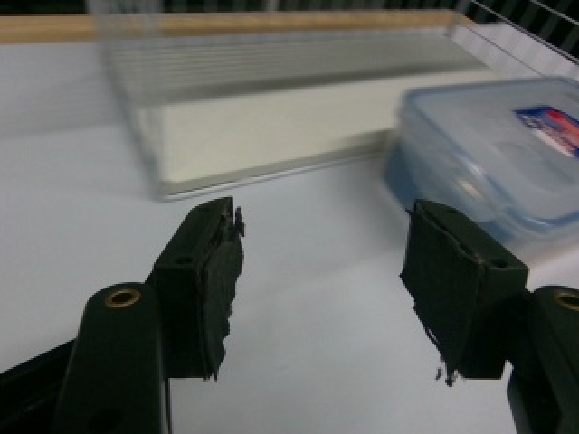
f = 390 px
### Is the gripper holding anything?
No, there is nothing between its jaws.

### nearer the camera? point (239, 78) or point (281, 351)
point (281, 351)

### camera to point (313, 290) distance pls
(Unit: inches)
roughly 8.7 in

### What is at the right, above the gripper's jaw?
It is a clear plastic container with a lid.

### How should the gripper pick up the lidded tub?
Gently, by its opposite sides.

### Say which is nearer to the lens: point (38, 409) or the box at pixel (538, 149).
point (38, 409)

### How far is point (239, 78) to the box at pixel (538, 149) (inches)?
roughly 8.7 in

